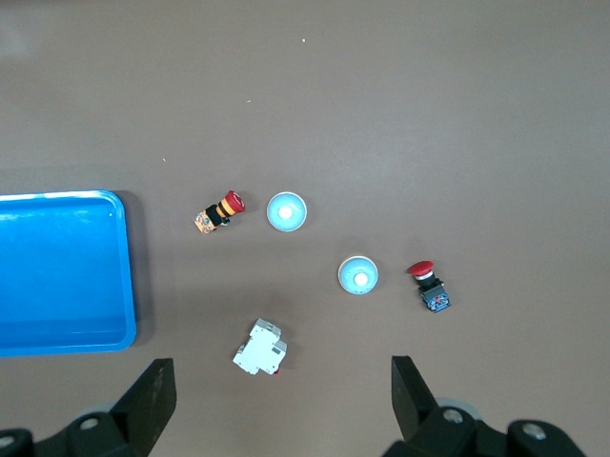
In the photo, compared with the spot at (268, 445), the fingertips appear higher.
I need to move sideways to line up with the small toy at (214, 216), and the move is 12.9 centimetres left.
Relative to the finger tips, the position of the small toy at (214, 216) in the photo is higher.
